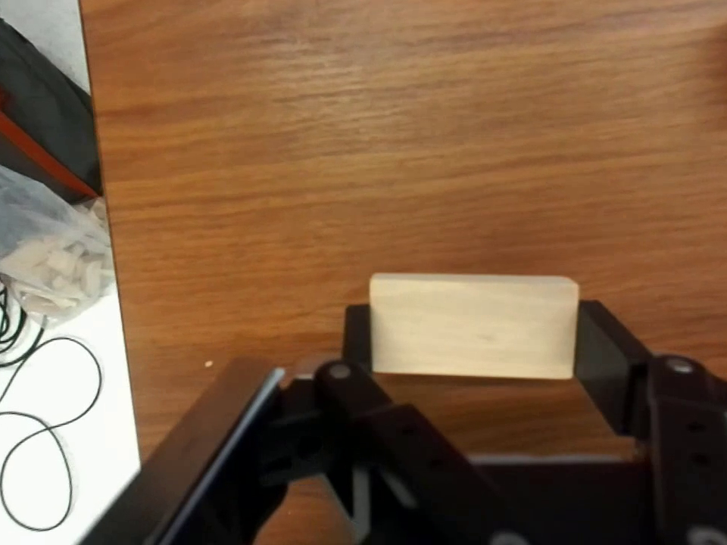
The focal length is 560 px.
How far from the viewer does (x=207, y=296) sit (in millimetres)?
208

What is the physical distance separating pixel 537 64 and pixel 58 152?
0.91m

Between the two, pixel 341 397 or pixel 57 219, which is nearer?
pixel 341 397

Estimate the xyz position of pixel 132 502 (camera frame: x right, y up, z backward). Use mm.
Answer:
(-35, -35, -85)

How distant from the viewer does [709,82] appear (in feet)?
0.57

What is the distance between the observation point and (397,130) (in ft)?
0.64

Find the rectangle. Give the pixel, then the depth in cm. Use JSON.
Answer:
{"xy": [475, 326], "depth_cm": 16.7}

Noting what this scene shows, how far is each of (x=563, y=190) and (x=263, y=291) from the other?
0.11m

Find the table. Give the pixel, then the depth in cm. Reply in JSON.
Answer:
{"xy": [353, 152], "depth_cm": 19.7}

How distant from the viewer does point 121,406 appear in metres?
1.06

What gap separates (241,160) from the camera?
0.671 feet

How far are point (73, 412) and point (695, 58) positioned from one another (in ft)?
3.79

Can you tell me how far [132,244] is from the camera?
0.696 ft

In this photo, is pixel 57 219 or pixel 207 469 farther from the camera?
pixel 57 219

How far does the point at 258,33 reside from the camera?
0.20 meters

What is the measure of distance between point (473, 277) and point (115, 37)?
0.521 ft

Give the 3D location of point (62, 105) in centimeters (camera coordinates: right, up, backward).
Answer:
(-47.7, 26.6, -90.4)

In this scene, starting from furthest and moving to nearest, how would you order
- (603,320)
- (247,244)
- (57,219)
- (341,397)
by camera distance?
(57,219), (247,244), (603,320), (341,397)

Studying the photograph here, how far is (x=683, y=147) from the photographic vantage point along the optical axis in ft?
0.58
